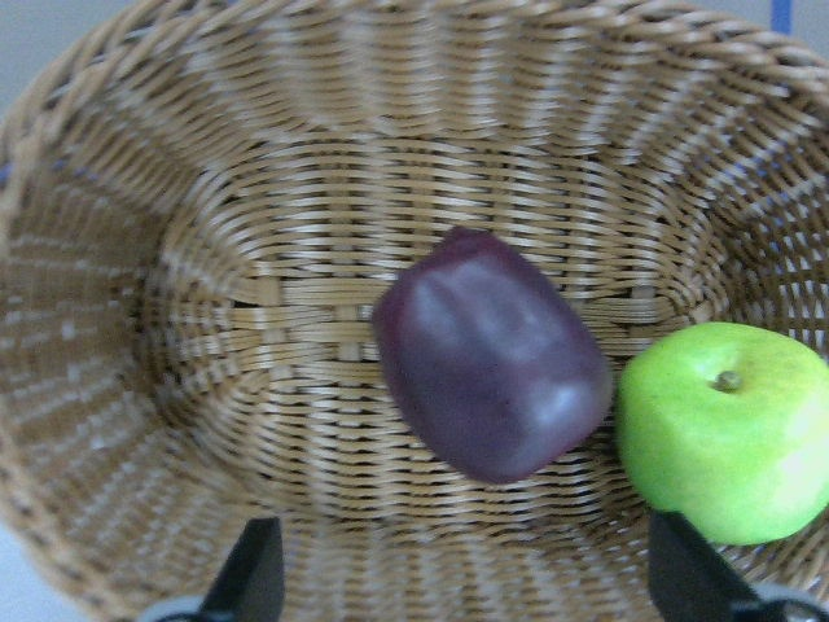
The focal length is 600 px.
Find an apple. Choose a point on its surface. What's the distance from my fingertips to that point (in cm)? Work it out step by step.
Where the fingertips would meet: at (461, 528), depth ≈ 16.0 cm
Apple: at (723, 411), depth ≈ 21.2 cm
Ahead = object depth - fingertip depth = 21.2 - 16.0 = 5.2 cm
Right of the fingertips ≈ 9.6 cm
Down from the fingertips ≈ -2.2 cm
Straight-line distance = √(ahead² + right² + down²) = √(5.2² + 9.6² + (-2.2)²) = 11.1 cm
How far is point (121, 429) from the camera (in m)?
0.233
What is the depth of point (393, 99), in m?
0.233
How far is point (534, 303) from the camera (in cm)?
20.1
